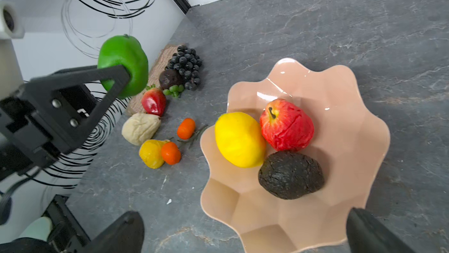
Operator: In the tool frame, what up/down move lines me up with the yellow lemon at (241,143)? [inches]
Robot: 3.9 down
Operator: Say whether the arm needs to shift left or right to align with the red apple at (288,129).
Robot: right
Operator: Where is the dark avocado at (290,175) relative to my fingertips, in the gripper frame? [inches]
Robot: 2.3 right, 4.1 down, 5.0 forward
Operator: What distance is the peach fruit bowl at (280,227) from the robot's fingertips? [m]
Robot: 0.193
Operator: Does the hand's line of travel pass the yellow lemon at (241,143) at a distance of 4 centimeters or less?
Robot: No
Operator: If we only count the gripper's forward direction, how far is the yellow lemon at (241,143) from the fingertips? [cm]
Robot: 17.7
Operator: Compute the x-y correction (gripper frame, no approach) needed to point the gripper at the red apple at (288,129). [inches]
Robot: 2.4 right, 2.9 down
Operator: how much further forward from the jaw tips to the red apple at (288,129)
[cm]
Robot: 17.0
